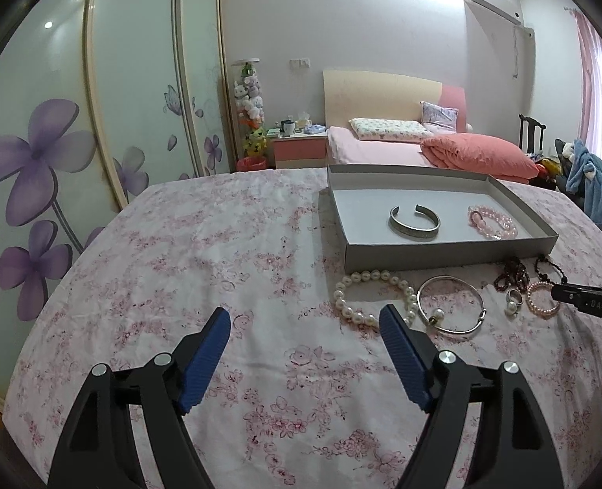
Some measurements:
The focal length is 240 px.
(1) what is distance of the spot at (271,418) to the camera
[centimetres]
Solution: Approximately 12.4 centimetres.
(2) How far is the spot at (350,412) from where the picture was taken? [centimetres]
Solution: It's about 12.5 centimetres away.
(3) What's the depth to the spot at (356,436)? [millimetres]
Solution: 111 millimetres, roughly.
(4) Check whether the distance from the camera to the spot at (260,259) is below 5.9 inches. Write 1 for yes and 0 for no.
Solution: 0
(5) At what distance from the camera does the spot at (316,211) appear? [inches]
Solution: Looks like 12.6 inches.
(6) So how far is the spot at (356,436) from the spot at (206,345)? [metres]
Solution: About 0.109 metres, straight-line.
